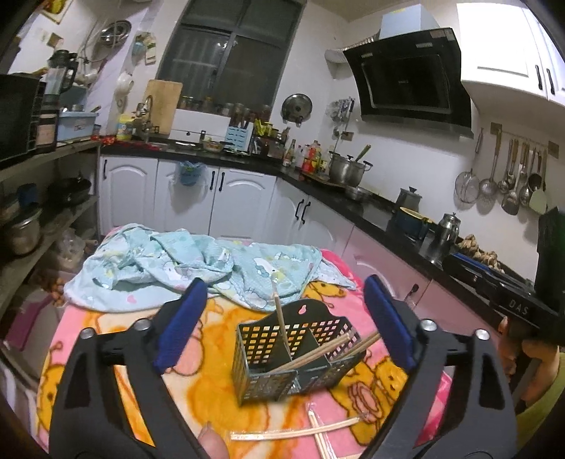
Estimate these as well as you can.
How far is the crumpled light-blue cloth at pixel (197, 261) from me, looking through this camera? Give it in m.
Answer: 0.461 m
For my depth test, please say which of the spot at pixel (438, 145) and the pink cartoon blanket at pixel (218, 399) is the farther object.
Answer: The spot at pixel (438, 145)
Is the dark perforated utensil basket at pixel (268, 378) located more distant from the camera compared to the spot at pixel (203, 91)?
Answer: No
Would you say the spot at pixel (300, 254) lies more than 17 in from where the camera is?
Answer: Yes
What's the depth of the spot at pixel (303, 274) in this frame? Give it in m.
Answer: 0.590 m
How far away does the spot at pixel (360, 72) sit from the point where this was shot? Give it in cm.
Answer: 118.7 cm
